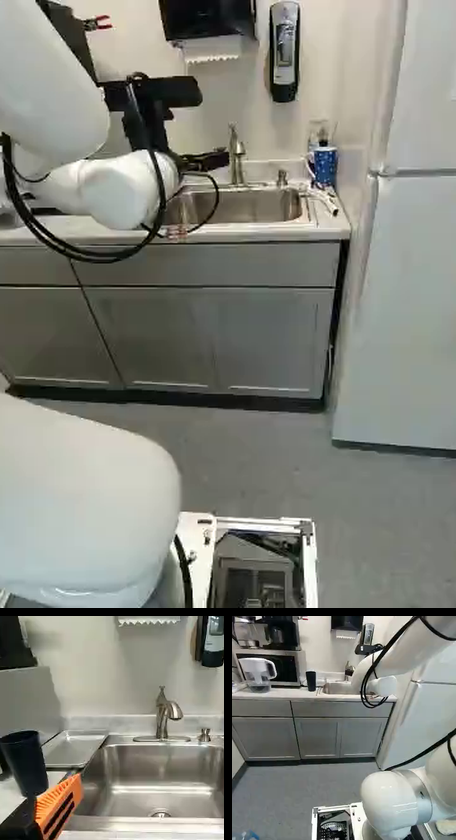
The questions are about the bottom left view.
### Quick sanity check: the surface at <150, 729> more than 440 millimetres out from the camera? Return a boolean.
true

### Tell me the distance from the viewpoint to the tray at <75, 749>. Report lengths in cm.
The depth is 83 centimetres.

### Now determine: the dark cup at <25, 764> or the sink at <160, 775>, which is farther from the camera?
The sink.

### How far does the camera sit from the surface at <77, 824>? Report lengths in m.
I'd estimate 0.45 metres.

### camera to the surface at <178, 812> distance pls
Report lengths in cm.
It's about 68 centimetres away.

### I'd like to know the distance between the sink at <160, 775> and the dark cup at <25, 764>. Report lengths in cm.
I'd say 53 centimetres.

